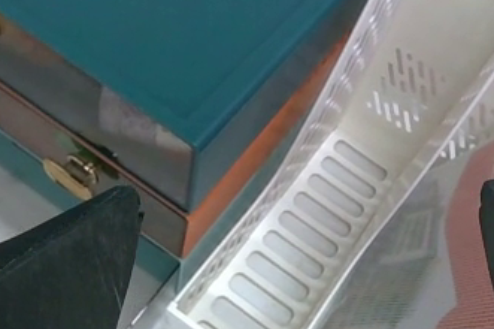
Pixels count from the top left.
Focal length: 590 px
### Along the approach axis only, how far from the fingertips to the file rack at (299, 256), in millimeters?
149 millimeters

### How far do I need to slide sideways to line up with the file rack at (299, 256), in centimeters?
Left by 2.0 centimeters

